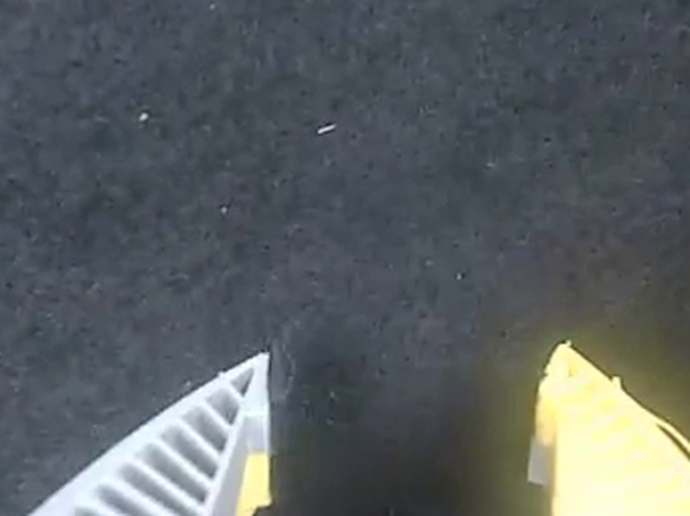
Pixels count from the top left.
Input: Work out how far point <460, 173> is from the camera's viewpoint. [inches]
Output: about 5.6 in
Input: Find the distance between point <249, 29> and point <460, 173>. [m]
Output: about 0.038 m
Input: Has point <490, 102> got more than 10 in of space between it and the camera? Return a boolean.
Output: false
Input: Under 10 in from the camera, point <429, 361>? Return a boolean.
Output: true
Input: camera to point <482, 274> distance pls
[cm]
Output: about 14.5 cm
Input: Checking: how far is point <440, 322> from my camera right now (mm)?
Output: about 145 mm
